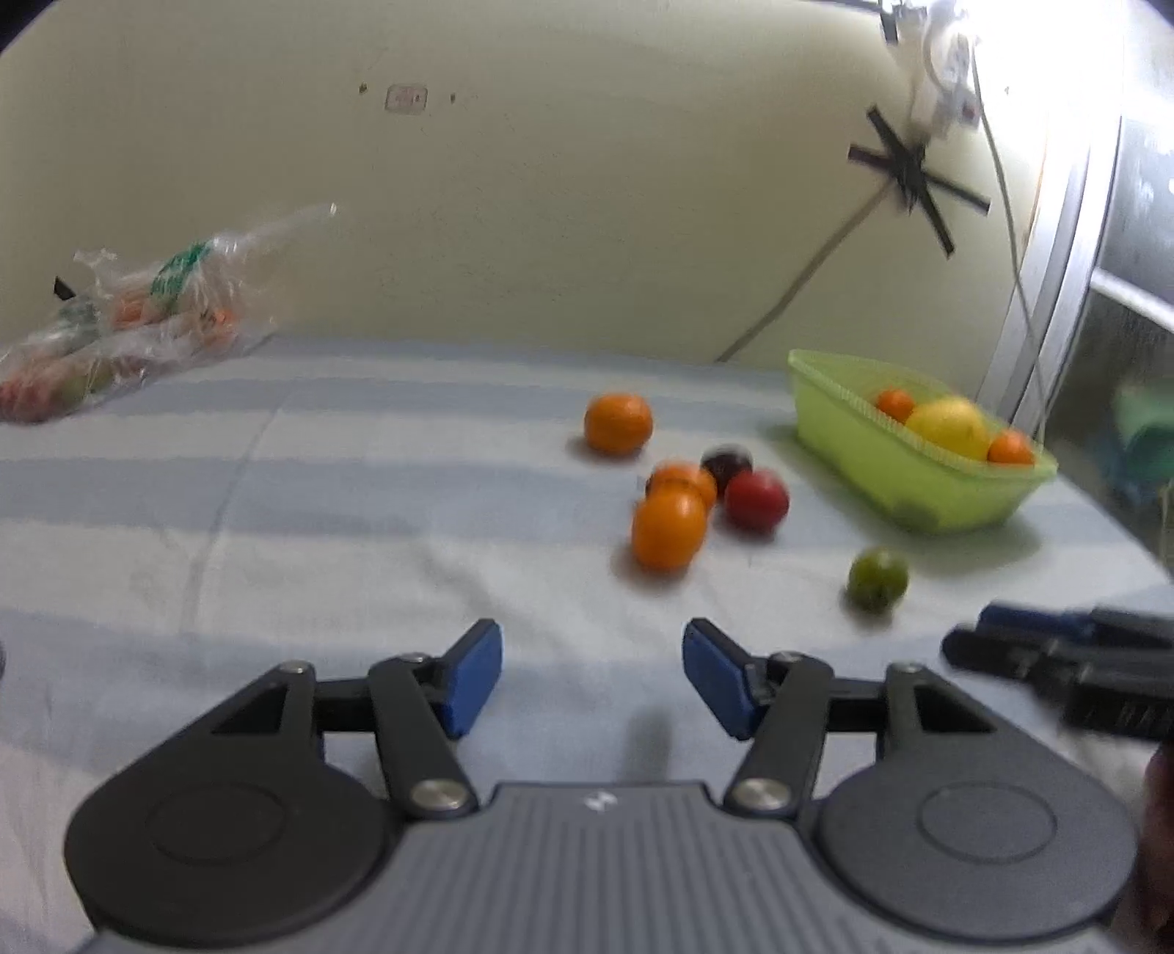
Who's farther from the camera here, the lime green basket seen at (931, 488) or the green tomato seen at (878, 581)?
The lime green basket
